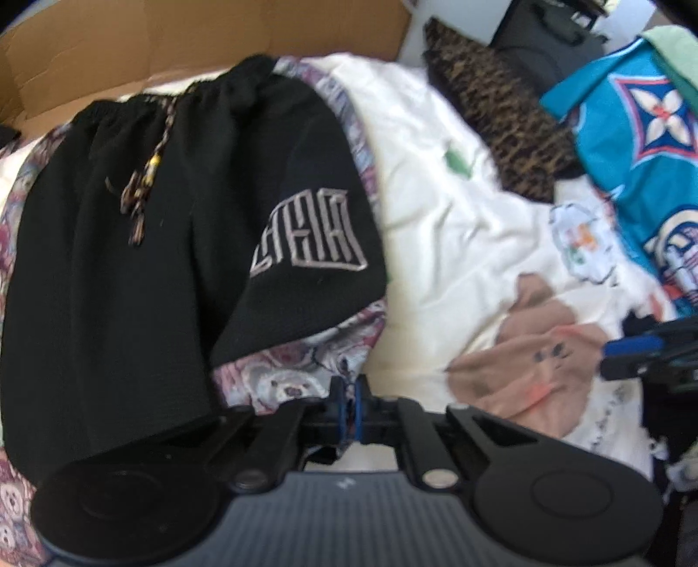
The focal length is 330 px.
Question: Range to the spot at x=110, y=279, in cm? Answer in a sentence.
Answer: From where the picture was taken, the spot at x=110, y=279 is about 20.2 centimetres away.

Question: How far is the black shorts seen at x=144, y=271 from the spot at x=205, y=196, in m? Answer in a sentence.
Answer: The black shorts seen at x=144, y=271 and the spot at x=205, y=196 sit about 0.076 metres from each other.

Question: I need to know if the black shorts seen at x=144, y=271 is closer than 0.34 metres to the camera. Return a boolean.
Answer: True

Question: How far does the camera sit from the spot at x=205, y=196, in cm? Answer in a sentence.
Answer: Seen from the camera, the spot at x=205, y=196 lies at a depth of 23.4 centimetres.

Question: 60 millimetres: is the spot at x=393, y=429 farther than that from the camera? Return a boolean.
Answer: True

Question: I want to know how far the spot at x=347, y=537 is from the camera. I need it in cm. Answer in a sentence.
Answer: From the lens, the spot at x=347, y=537 is about 4.3 centimetres away.

